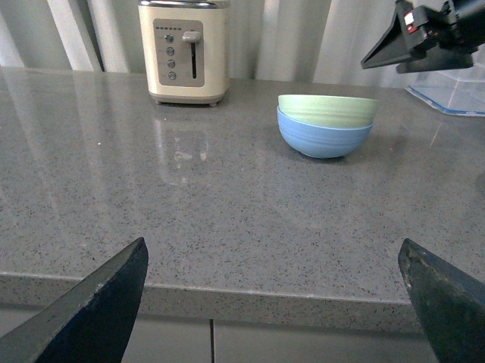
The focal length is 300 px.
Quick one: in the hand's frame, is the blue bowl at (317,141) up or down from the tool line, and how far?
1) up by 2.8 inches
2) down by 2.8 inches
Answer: 2)
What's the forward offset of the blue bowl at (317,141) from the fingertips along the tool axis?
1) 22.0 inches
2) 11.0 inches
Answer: 2)
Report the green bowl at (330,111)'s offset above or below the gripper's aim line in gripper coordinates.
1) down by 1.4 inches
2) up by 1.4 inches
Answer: 1)
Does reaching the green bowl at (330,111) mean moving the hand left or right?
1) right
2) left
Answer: 1)
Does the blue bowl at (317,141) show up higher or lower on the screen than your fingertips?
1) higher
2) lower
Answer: 1)
